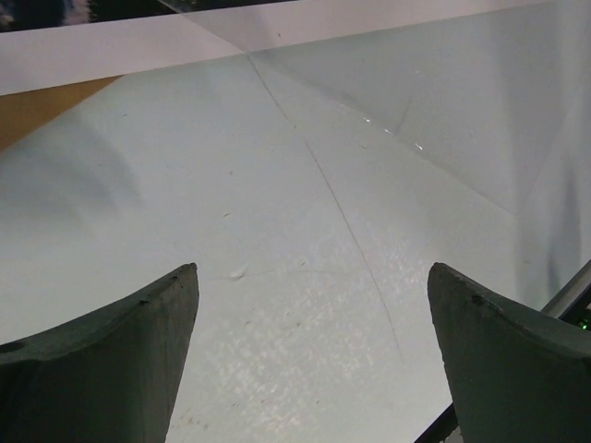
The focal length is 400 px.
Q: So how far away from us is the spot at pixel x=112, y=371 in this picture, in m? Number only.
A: 0.087
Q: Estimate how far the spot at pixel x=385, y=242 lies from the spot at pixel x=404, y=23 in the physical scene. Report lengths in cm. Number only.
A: 12.1
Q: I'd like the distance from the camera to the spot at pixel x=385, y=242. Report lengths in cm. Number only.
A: 24.0
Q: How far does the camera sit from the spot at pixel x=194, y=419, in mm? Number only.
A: 210
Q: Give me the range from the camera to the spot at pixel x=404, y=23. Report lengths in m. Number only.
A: 0.195
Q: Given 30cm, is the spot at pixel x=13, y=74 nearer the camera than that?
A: yes
